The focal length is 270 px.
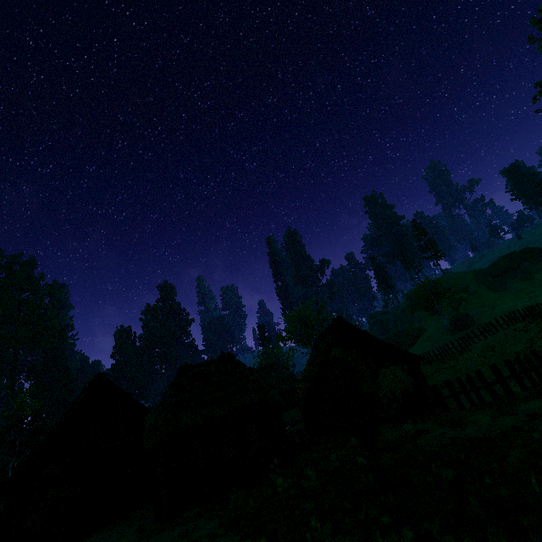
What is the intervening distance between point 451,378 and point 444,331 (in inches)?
1046

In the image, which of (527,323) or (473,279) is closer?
(527,323)

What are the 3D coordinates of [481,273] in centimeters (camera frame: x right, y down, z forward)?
(4356, 44, 5609)

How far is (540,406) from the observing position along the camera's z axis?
8805mm

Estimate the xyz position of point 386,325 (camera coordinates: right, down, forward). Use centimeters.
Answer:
(3149, 1488, 7381)

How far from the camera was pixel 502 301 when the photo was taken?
48.4 metres

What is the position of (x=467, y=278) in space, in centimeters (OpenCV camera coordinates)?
(4212, 155, 5822)

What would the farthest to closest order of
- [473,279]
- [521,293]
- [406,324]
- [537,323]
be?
1. [406,324]
2. [473,279]
3. [521,293]
4. [537,323]

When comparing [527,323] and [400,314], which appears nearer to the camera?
[527,323]

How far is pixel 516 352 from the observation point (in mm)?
20922

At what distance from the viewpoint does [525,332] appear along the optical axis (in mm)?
20859

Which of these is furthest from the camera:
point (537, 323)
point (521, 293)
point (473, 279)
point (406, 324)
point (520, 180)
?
point (520, 180)

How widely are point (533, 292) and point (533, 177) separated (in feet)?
151

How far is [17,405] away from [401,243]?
8881 centimetres

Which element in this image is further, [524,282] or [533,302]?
[524,282]

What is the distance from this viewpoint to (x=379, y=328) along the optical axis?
7356cm

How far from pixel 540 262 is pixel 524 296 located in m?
11.1

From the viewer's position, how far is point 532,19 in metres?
47.0

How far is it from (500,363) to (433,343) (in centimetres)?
2760

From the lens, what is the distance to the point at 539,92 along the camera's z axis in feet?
147

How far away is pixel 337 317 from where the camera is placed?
21000 mm

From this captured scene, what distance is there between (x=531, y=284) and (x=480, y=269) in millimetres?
11753

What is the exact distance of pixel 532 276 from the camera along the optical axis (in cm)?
4806
